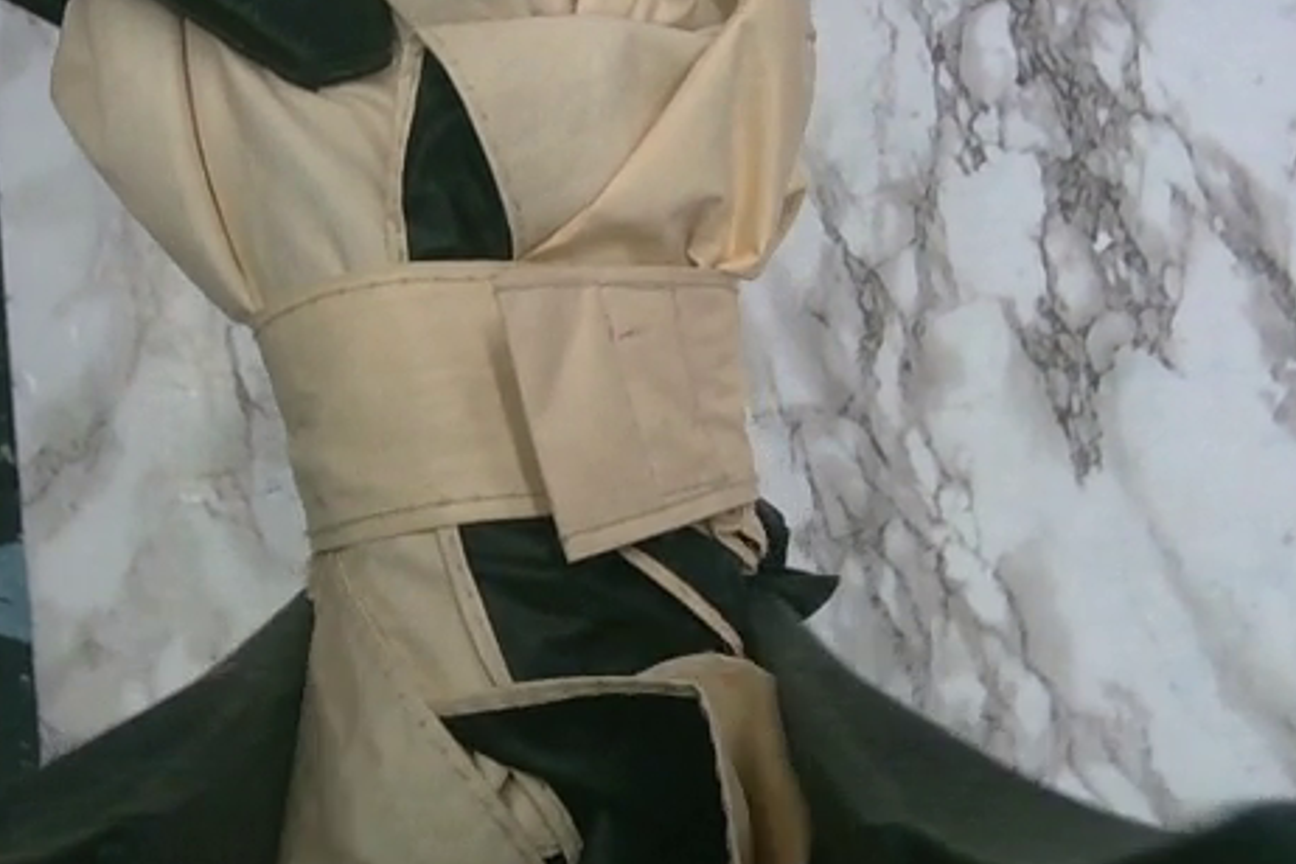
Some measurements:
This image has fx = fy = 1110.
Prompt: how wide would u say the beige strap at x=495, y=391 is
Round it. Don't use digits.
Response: Three centimetres

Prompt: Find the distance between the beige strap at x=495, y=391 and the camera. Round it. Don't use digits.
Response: Twelve centimetres

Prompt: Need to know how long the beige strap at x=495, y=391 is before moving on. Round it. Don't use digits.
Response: Five centimetres

